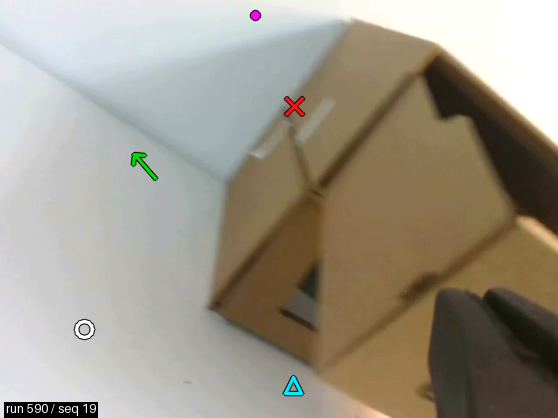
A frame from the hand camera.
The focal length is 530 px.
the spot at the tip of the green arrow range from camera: 25.3 inches
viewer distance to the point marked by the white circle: 14.2 inches
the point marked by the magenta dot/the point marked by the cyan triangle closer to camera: the point marked by the cyan triangle
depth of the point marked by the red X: 25.8 inches
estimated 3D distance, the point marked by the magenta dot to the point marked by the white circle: 17.2 inches
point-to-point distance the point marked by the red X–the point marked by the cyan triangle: 13.5 inches
